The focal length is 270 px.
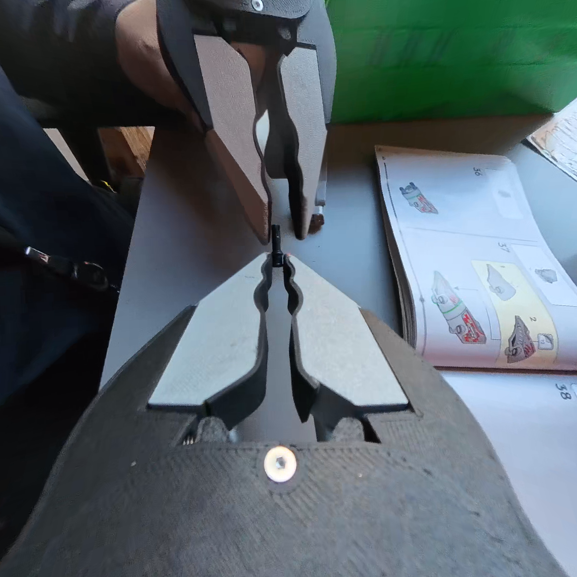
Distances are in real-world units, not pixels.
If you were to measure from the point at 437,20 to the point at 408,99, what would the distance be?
0.201 ft

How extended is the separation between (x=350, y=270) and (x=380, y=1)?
0.167 m

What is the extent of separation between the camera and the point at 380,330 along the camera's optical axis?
0.287 feet

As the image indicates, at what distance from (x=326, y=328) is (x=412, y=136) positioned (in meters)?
0.254

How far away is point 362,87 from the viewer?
8.48 inches

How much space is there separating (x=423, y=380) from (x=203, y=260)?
0.525 feet

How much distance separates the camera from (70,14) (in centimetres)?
18.2

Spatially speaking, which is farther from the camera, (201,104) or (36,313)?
(36,313)

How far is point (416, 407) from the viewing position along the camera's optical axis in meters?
0.066

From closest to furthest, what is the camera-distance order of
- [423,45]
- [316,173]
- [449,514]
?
1. [449,514]
2. [316,173]
3. [423,45]

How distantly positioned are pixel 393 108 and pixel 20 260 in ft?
1.100

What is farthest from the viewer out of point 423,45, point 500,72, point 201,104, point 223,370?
point 500,72

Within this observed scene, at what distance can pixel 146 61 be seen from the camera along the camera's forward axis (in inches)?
6.55

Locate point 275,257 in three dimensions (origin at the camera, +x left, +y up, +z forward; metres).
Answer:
(0.007, 0.017, 0.143)

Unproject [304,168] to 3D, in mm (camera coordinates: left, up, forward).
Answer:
(-9, 69, 149)

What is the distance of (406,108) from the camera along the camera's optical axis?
9.63 inches

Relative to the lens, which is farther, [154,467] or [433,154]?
[433,154]

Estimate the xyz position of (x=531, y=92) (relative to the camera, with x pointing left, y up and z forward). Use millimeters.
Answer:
(-222, 181, 247)

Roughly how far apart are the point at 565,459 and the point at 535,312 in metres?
0.085

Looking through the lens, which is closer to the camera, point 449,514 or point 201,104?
point 449,514

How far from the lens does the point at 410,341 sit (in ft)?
0.558

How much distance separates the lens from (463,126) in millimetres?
265

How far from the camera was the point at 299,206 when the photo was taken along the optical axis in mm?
154
